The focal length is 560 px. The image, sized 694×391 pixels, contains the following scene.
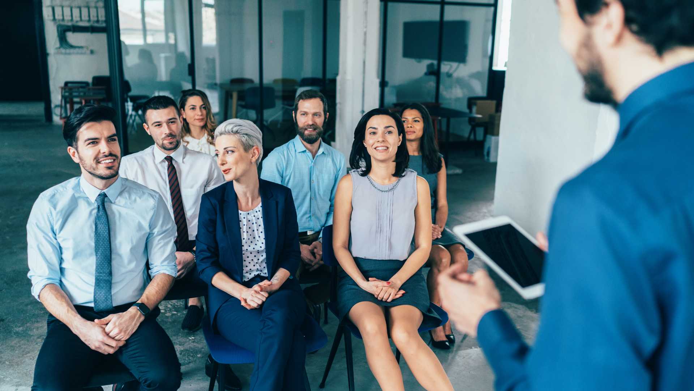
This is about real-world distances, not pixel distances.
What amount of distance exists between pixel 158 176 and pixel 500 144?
8.96 feet

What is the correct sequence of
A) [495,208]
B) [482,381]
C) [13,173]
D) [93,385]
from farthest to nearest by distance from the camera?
[13,173] > [495,208] > [482,381] > [93,385]

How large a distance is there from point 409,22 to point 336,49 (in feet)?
4.54

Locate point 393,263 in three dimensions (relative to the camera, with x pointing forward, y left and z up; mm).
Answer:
(2945, -246, -359)

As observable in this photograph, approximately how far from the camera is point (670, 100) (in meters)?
0.75

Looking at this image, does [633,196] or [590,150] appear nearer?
[633,196]

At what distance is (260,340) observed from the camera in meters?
2.35

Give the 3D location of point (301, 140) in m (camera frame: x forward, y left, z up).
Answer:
(3.69, 0.30, 0.37)

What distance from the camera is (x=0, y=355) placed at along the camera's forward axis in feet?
10.5

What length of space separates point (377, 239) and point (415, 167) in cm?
91

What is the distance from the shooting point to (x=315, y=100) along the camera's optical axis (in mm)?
3852

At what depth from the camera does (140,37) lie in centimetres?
972

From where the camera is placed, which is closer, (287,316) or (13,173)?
(287,316)

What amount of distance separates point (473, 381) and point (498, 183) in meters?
2.08

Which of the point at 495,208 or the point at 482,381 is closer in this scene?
the point at 482,381

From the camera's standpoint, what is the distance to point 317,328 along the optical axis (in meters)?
2.59

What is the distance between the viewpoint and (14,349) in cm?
328

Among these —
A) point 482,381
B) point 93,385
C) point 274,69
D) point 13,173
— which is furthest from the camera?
point 274,69

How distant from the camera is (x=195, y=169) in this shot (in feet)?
11.4

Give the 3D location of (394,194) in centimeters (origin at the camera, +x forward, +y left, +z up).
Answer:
(295, -25, 1)

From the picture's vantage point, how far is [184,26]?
372 inches

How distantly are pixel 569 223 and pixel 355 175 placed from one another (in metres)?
2.30

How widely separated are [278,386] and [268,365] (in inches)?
3.7
